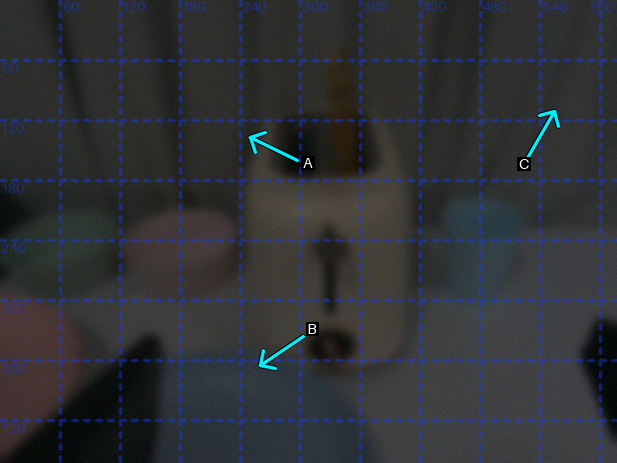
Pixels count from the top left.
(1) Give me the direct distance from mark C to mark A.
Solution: 12.3 in.
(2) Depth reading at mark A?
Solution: 21.2 in.
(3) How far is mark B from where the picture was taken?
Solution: 16.3 in.
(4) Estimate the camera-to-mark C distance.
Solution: 20.6 in.
